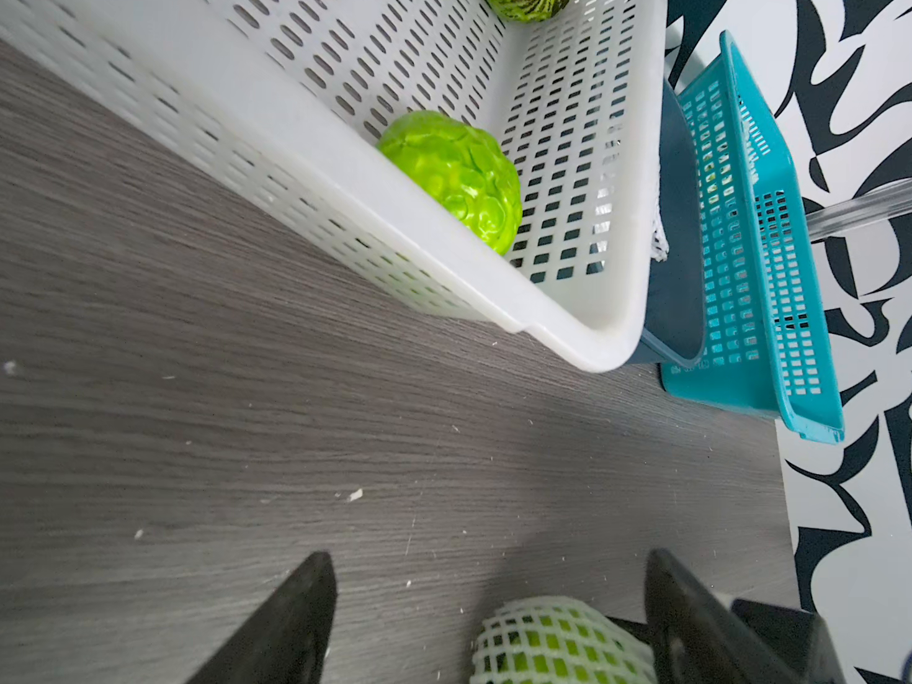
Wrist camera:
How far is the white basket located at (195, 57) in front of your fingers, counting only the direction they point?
0.019 metres

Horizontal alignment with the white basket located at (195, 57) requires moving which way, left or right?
Left

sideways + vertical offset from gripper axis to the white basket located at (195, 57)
Left by 0.047 metres and up by 0.096 metres

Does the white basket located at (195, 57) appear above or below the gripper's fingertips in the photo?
Above

